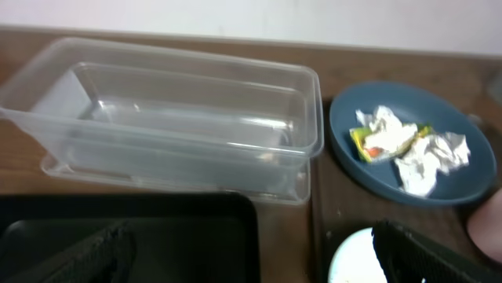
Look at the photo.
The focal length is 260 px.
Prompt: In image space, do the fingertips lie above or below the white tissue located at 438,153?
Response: Below

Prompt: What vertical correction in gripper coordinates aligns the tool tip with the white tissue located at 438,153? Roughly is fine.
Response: 8 cm down

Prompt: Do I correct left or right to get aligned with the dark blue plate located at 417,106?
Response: Right

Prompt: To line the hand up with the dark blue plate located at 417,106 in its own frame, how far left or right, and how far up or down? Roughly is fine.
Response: 25 cm right and 5 cm down

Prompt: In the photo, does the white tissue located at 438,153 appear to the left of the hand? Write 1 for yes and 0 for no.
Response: 0

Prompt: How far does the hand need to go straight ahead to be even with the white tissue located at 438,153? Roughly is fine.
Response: 21 cm

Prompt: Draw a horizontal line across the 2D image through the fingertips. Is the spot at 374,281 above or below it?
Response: Below

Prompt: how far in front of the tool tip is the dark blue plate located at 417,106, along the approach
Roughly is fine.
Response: 30 cm

